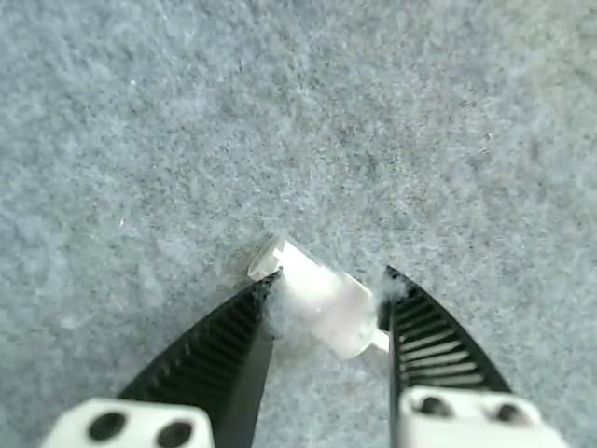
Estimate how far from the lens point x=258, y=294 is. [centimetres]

12.0 centimetres.

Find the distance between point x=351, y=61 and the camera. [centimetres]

13.2 centimetres.

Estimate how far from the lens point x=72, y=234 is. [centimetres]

12.8 centimetres.

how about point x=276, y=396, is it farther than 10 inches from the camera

No.

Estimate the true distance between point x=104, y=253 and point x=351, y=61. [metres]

0.098 metres.

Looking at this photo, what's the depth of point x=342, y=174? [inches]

5.5 inches.

